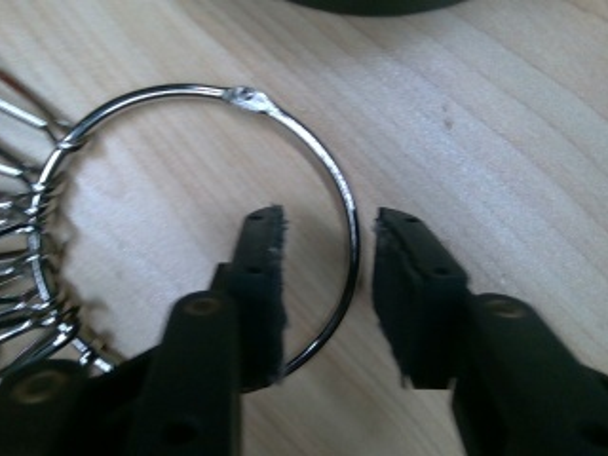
The segment joining the surface at 453,126 and the surface at 399,71 has a length of 21 mm.
In this image, the depth of the surface at 308,331 is roughly 117 mm.
Measured in 3D, the distance from the surface at 141,430 to the surface at 308,331 is 72 mm.
The surface at 109,263 sits 114 mm from the camera.
The surface at 73,268 and the surface at 360,221 sit about 81 mm from each other.
For the surface at 141,430 versus the surface at 360,221, closer to the camera is the surface at 141,430.
